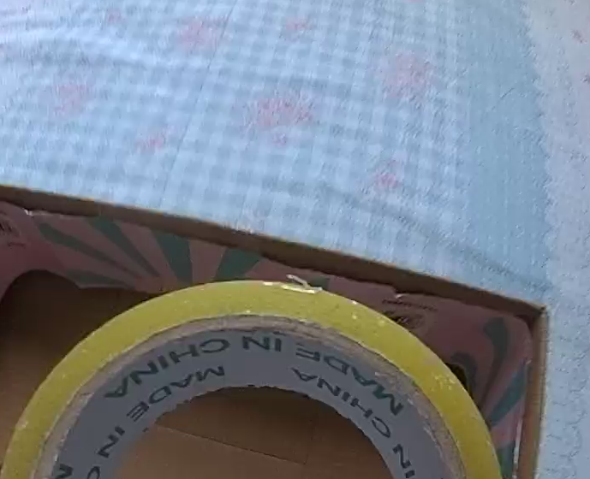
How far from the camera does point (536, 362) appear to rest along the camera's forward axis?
20.2cm

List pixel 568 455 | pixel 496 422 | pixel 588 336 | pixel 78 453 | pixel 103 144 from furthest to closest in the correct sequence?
pixel 103 144 → pixel 588 336 → pixel 568 455 → pixel 496 422 → pixel 78 453

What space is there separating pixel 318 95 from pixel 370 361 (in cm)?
31.1

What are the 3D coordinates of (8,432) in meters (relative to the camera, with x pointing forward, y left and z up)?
(0.268, 0.174, -0.113)

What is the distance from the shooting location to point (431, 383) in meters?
0.093

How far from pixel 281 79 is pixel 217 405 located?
242 mm

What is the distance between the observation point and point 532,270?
12.64 inches

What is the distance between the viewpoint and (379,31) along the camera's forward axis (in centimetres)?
41.3

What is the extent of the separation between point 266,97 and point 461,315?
8.83 inches

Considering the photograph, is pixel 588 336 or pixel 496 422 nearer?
pixel 496 422

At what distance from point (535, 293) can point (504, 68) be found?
197 mm

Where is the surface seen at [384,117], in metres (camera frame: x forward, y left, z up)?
(0.369, -0.065, 0.089)

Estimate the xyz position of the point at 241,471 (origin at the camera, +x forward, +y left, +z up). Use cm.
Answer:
(26.6, 2.8, -12.6)

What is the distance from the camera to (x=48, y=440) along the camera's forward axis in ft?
0.271

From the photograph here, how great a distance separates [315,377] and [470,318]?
0.147 metres

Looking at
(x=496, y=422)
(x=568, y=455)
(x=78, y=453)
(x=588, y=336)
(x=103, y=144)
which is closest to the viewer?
(x=78, y=453)

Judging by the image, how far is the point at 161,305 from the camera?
0.315 ft

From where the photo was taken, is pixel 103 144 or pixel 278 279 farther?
pixel 103 144

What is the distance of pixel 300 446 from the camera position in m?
0.272

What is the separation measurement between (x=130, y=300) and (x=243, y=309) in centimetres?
22.8

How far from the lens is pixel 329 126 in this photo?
14.42 inches

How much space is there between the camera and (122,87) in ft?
1.271

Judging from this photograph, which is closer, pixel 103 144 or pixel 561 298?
pixel 561 298
